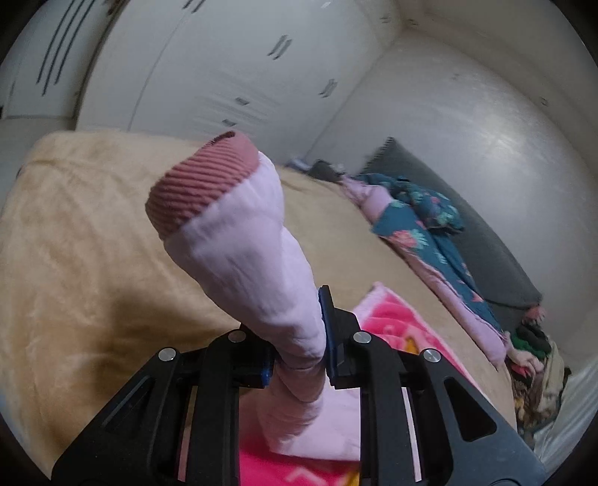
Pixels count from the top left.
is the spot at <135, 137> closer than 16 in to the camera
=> no
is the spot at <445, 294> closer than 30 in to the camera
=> no
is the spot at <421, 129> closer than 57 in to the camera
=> no
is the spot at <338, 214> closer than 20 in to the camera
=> no
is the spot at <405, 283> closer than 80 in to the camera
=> yes
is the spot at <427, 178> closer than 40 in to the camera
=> no
